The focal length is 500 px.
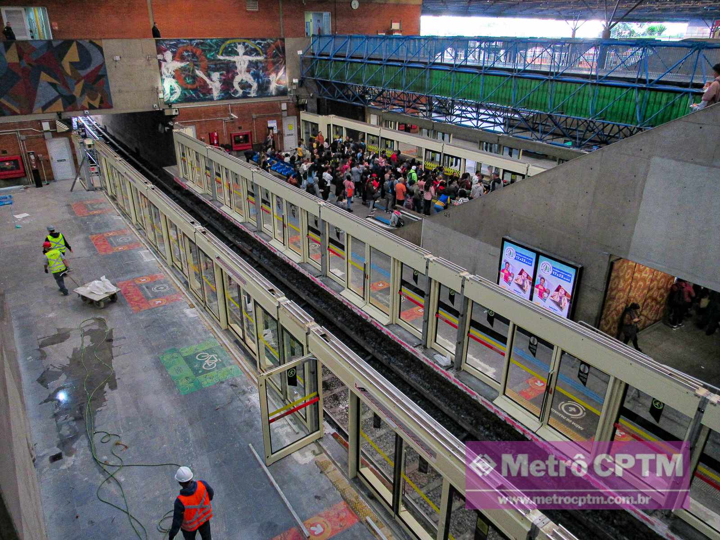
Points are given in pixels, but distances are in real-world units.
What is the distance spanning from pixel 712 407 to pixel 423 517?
3.58 metres

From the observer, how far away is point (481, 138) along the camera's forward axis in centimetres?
2286

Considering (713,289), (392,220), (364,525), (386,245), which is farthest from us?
(392,220)

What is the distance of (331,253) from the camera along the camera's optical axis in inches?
574

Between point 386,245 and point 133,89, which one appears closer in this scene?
point 386,245

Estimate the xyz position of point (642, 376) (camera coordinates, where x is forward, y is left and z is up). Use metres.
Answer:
(6.38, -3.59, -1.35)

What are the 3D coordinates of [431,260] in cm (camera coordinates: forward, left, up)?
(959, -137, 18)

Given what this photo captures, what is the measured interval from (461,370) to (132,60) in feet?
78.8

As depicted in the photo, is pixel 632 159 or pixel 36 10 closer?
pixel 632 159

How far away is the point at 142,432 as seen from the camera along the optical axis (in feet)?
25.8

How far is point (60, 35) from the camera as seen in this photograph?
24.2 meters

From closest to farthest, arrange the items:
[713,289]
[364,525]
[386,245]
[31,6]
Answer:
[364,525] < [713,289] < [386,245] < [31,6]

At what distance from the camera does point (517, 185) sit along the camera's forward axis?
1139 centimetres

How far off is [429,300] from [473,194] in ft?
26.6

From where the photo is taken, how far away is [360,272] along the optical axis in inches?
520

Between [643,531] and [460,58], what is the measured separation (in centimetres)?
1868

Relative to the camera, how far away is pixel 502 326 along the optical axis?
11.3 m

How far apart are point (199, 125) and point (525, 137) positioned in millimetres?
18289

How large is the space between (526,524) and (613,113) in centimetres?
1413

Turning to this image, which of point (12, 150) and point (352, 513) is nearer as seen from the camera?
point (352, 513)

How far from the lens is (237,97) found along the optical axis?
29.3 m

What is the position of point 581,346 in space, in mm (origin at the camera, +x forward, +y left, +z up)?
(7148, -3151, -1093)

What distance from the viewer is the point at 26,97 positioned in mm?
23047
